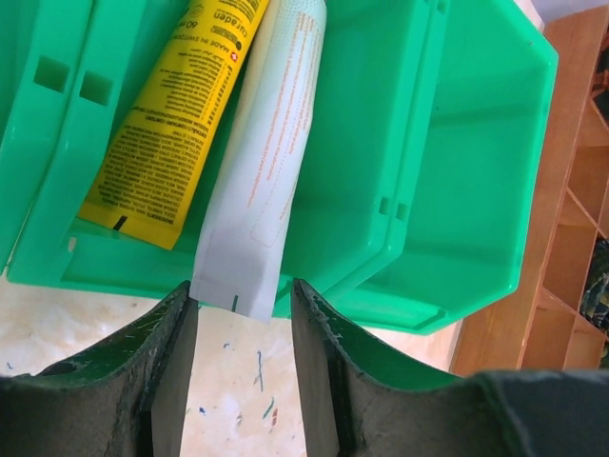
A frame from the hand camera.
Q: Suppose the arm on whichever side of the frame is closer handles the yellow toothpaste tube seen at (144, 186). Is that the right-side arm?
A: no
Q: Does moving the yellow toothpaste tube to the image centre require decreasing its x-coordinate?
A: no
